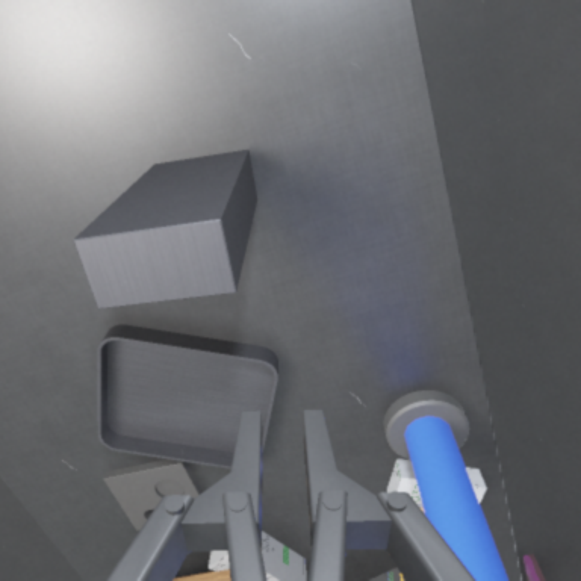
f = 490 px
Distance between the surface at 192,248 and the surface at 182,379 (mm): 303
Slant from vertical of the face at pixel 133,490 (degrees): 90
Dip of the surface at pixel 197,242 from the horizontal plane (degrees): 0
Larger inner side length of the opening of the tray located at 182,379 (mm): 184
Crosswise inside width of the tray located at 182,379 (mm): 154
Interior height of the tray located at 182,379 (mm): 22
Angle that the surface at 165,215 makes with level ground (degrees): 90
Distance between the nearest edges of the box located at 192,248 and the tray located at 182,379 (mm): 133
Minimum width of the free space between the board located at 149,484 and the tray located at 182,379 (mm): 19
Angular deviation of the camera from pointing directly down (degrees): 27
